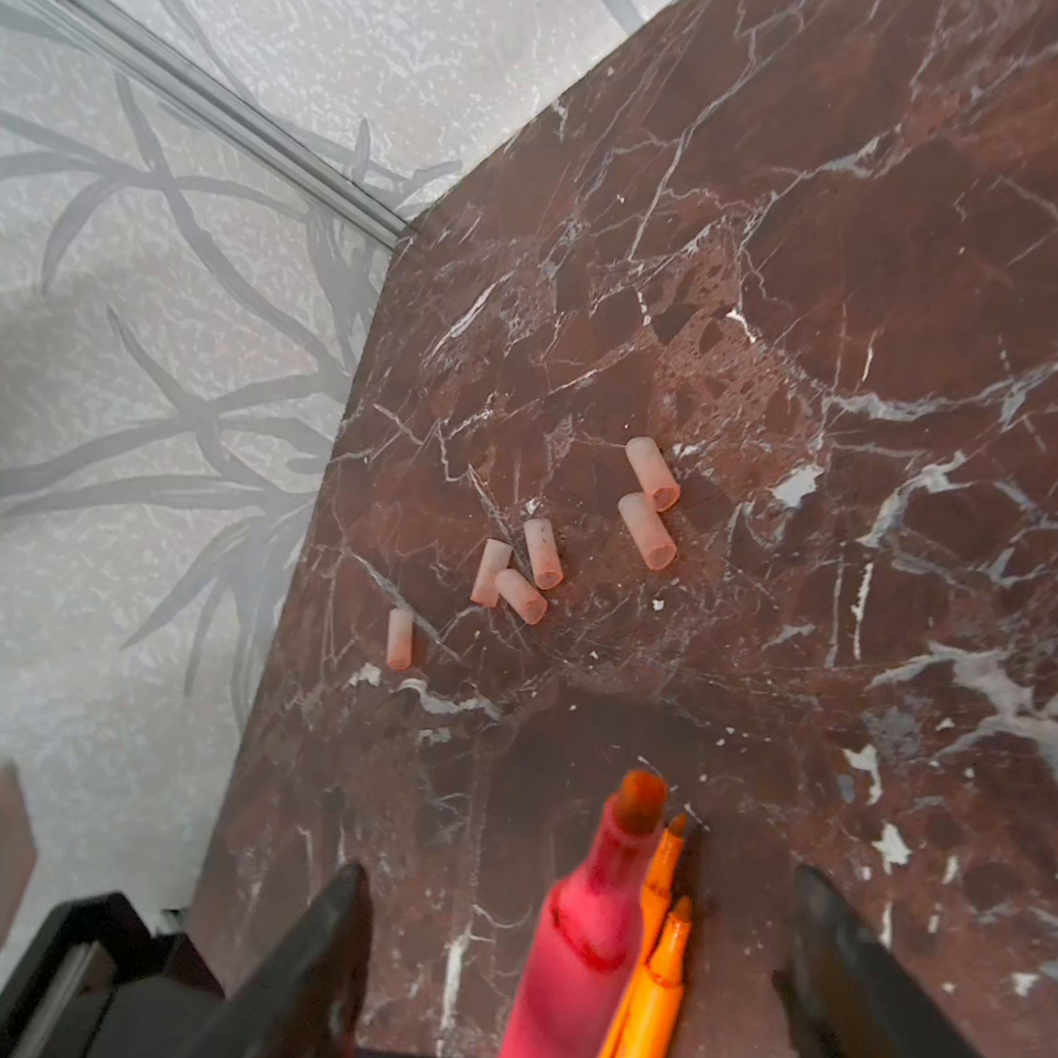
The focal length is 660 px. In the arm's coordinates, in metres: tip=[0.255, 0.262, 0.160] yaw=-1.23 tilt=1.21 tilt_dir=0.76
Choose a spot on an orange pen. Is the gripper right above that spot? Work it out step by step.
Orange pen: pixel (661, 985)
Going straight down, the gripper lands at: (561, 894)
Gap right in the picture: about -0.096 m (measured in the arm's xy plane; from this camera angle, the point appears right of the landing spot)
Gap up in the picture: about -0.016 m
Picture right, in the arm's axes = (cos(yaw), sin(yaw)) = (cos(-1.23), sin(-1.23)) = (0.334, -0.942)
Picture up, in the arm's axes = (-sin(yaw), cos(yaw)) = (0.942, 0.334)
Move = gap right * picture right + gap up * picture up = -0.096 * (0.334, -0.942) + (-0.016) * (0.942, 0.334) = (-0.047, 0.085) m
Target = tip + move = (0.255, 0.262) + (-0.047, 0.085) = (0.208, 0.347) m
Length of the move = sqrt((-0.047)^2 + 0.085^2) = 0.097 m
Lined up (within 0.02 m)? 0.097 >= 0.02, so no
